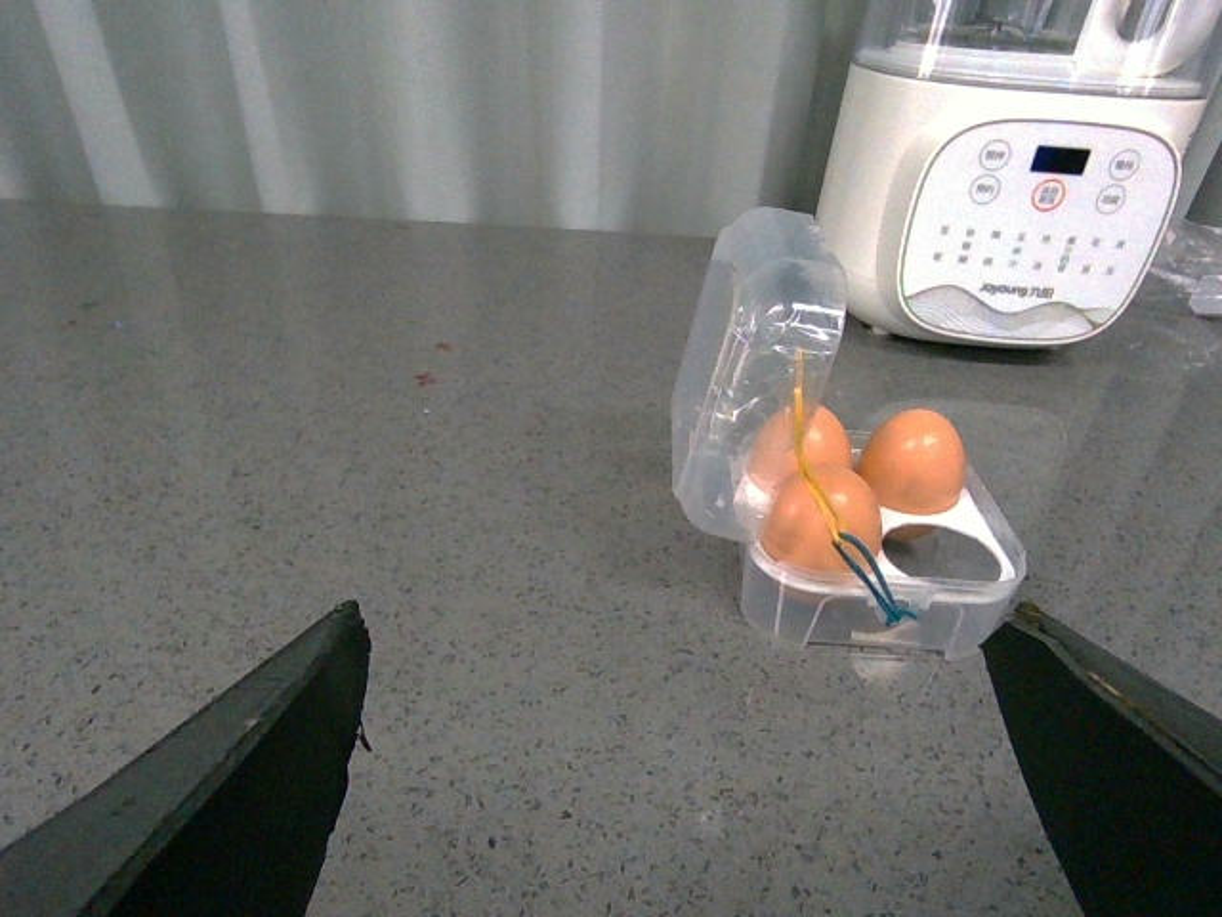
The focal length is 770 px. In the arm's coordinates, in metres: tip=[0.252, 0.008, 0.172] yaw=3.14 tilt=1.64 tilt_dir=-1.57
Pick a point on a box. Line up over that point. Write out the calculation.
Box: at (841, 612)
Spot straight below the gripper: below the picture
Offset right in the picture ≈ 0.074 m
Offset up in the picture ≈ 0.131 m
Picture right, in the arm's axes = (cos(yaw), sin(yaw)) = (cos(3.14), sin(3.14)) = (-1.000, 0.002)
Picture up, in the arm's axes = (-sin(yaw), cos(yaw)) = (-0.002, -1.000)
Move = offset right * picture right + offset up * picture up = 0.074 * (-1.000, 0.002) + 0.131 * (-0.002, -1.000) = (-0.074, -0.131) m
Goal = tip + move = (0.252, 0.008) + (-0.074, -0.131) = (0.178, -0.123) m
Distance to move = sqrt((-0.074)^2 + (-0.131)^2) = 0.150 m
Lined up already (within 0.02 m)? 0.150 >= 0.02, so no
